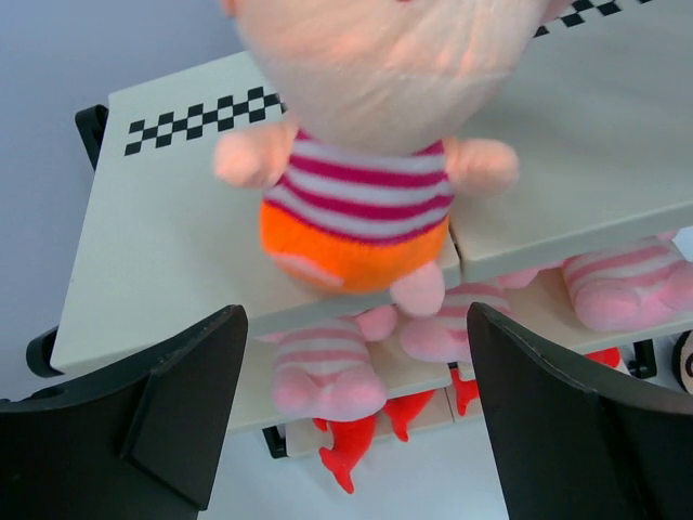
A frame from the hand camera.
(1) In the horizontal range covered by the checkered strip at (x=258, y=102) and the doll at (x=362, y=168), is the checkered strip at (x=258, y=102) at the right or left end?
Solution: Left
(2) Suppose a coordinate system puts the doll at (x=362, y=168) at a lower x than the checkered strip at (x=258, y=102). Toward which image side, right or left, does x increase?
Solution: Left
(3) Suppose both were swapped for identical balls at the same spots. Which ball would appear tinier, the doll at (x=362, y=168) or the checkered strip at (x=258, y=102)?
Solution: The checkered strip
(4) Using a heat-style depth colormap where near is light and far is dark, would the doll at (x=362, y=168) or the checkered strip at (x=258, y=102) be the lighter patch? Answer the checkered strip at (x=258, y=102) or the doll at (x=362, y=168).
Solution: The doll
